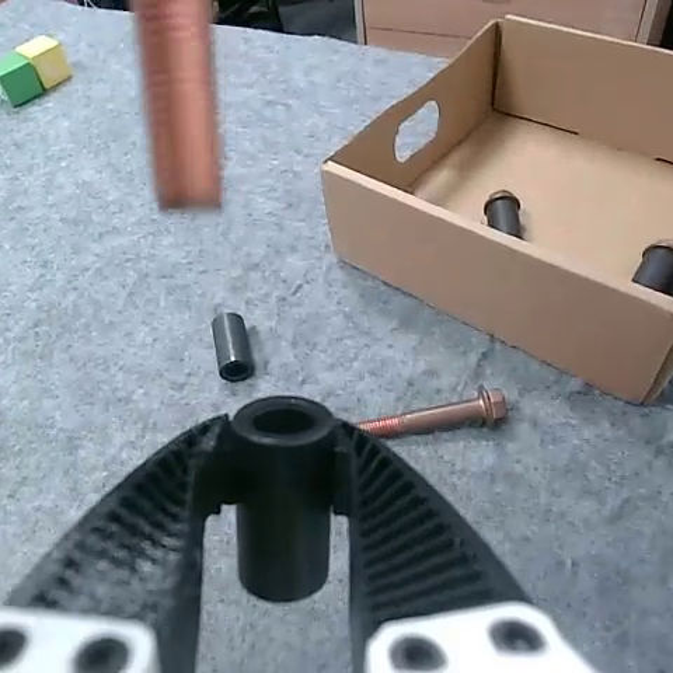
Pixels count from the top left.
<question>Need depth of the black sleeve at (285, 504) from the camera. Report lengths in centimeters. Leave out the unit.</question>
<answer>12.1</answer>
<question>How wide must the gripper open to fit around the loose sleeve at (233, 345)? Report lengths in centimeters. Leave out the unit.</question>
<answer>1.7</answer>
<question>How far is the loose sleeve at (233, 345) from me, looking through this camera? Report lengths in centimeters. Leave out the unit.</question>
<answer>31.2</answer>
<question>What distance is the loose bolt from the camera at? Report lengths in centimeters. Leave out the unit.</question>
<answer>28.2</answer>
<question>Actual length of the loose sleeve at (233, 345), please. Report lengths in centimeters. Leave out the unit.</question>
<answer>3.6</answer>
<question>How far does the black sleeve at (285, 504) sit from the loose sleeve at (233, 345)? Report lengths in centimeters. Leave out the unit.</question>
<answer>19.6</answer>
